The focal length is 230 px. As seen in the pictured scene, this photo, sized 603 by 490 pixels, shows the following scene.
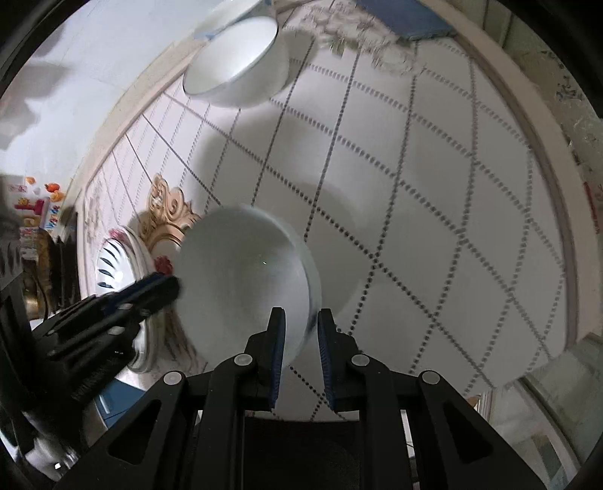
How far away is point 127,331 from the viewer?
107 mm

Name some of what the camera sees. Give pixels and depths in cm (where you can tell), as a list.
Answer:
- blue-striped plate (112, 264): 27.0 cm
- dark-rimmed white bowl (234, 71)
- plain white bowl (241, 279): 17.0 cm

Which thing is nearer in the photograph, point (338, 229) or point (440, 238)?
point (440, 238)

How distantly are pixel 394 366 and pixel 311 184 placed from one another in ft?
0.518

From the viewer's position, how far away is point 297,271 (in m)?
0.155

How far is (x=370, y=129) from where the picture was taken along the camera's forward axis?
16.2 centimetres

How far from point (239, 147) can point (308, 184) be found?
88mm

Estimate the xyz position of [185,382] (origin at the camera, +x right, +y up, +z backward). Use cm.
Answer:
(-3.9, -4.3, -6.4)

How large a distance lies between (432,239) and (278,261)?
0.111 m

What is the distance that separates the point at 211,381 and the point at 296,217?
0.473ft

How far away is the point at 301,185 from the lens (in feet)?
0.605

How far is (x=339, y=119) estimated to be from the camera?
0.562ft

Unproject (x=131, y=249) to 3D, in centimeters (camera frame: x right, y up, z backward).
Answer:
(-19.6, 0.8, -22.0)

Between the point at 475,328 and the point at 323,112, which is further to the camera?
the point at 323,112

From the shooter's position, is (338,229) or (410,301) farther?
(338,229)

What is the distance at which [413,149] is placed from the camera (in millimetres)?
150

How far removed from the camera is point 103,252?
257mm

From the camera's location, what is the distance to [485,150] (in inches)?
4.95
